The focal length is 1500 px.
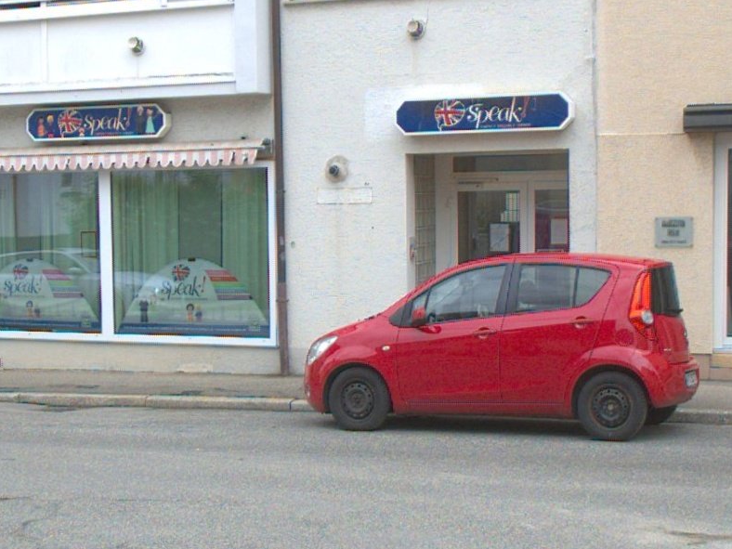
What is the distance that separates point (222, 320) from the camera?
732 inches

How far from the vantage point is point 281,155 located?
18.1 m

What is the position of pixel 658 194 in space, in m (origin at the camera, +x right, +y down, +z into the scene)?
(3.14, -0.82, 16.52)

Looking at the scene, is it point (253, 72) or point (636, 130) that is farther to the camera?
point (253, 72)

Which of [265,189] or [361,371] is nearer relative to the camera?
[361,371]

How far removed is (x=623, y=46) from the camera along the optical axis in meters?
16.6

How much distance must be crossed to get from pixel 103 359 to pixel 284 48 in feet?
14.9

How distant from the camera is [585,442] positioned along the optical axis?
13.2m

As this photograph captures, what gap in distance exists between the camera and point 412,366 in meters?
13.8

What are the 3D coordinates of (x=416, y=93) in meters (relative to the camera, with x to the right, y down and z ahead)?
(0.58, -1.99, 17.50)

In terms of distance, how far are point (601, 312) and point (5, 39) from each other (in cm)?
938

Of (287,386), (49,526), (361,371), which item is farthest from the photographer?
(287,386)

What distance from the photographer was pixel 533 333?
13385 mm

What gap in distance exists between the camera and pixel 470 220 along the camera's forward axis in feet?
66.6

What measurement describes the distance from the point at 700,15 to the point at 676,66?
0.56 m

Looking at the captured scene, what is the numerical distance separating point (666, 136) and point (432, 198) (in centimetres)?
324

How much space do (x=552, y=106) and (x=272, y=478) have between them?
6.88 meters

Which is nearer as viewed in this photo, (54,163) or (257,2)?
(257,2)

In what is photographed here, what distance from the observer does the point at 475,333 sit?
1360 centimetres

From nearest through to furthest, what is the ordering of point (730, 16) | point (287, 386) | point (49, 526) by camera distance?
point (49, 526)
point (730, 16)
point (287, 386)

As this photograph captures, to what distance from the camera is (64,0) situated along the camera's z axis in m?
18.6

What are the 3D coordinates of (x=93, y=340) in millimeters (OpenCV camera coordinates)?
(-3514, 810, 19156)

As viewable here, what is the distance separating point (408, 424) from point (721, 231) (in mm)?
4228
